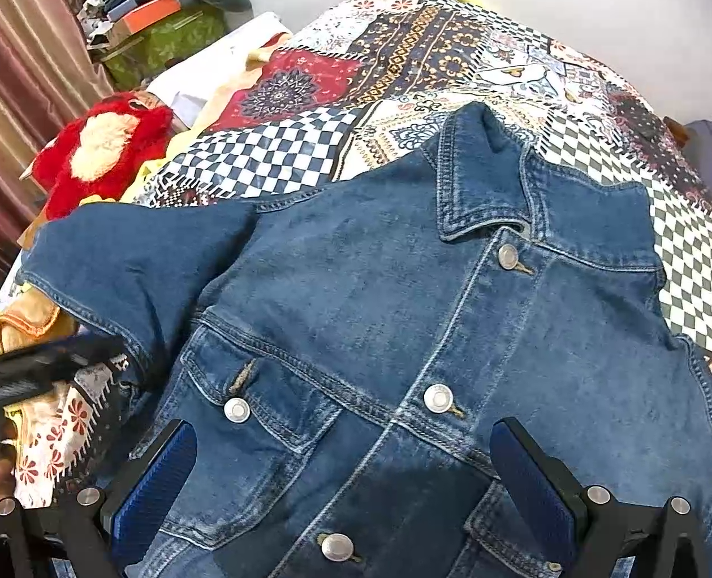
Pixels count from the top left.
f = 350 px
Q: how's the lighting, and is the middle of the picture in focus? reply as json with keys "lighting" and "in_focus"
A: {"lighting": "bright", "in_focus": true}
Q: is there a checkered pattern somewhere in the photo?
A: yes, there is
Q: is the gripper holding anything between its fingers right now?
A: no, the jaws are open
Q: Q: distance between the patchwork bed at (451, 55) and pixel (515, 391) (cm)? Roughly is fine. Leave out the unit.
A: 45
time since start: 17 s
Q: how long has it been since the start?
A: it's been 17 seconds since the start.
